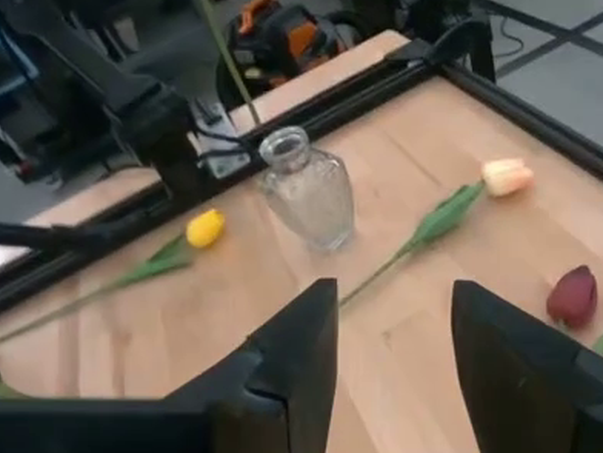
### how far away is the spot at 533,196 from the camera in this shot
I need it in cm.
Approximately 46.0cm.

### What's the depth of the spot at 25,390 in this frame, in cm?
55.1cm or so.

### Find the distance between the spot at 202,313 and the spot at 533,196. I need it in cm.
That's roughly 35.2cm.

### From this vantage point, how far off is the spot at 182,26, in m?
Its depth is about 2.933m.

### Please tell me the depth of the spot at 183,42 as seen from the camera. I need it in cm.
292.7cm or so.

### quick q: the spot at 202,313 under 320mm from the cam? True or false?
False

